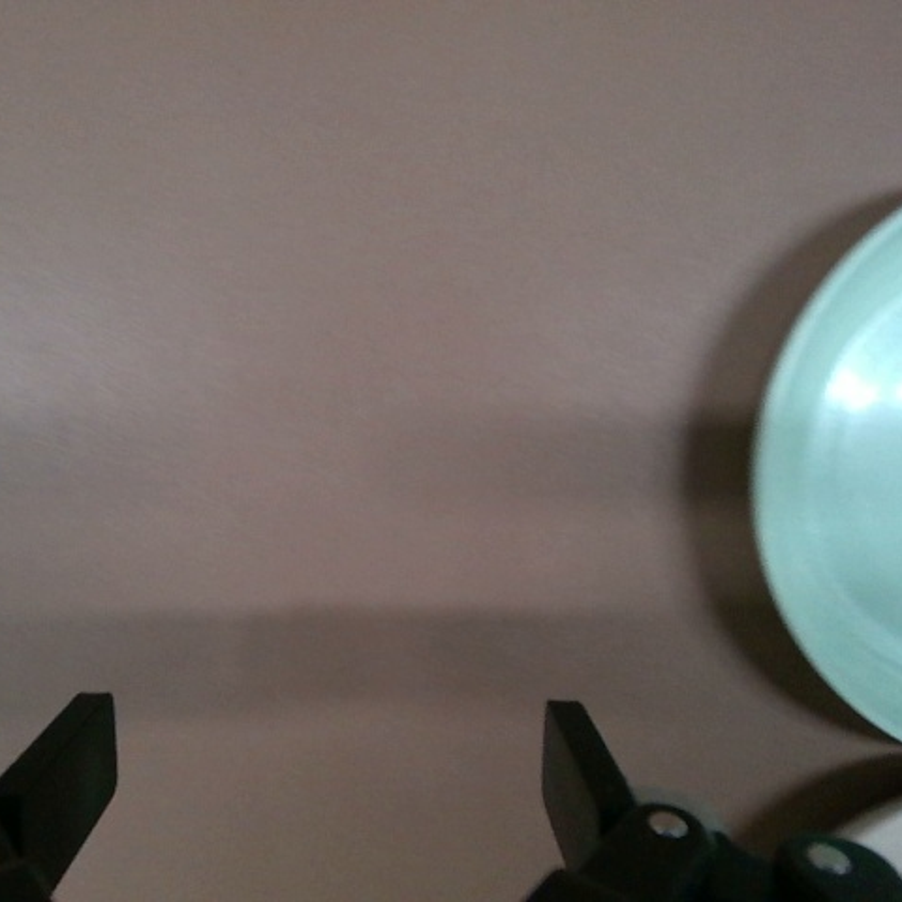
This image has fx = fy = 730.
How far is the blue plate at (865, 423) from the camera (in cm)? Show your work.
Physical span ≈ 14.8 cm
Edges: (862, 241), (862, 715)
Apparent span = 715 − 241 = 474 px
Distance from the camera = focal length × physical span ÷ apparent span = 730 × 14.8 ÷ 474 = 22.8 cm
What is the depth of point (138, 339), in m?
0.25
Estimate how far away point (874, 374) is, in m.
0.24
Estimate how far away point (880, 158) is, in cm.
24.3
